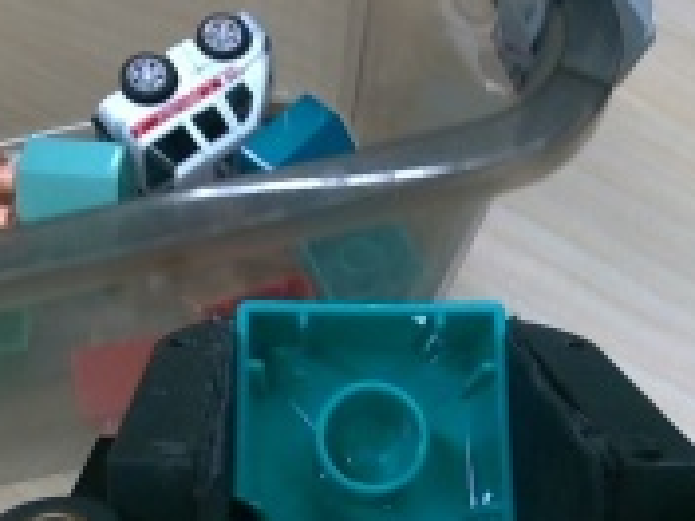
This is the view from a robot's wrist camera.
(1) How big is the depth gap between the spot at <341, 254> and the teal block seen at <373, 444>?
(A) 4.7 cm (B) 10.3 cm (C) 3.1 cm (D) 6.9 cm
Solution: D
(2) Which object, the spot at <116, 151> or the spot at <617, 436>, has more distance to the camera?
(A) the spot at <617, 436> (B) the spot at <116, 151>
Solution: B
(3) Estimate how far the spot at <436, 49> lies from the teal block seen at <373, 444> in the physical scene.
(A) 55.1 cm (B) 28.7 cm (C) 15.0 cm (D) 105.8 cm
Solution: C
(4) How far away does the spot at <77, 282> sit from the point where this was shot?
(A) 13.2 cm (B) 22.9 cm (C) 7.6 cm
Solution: A
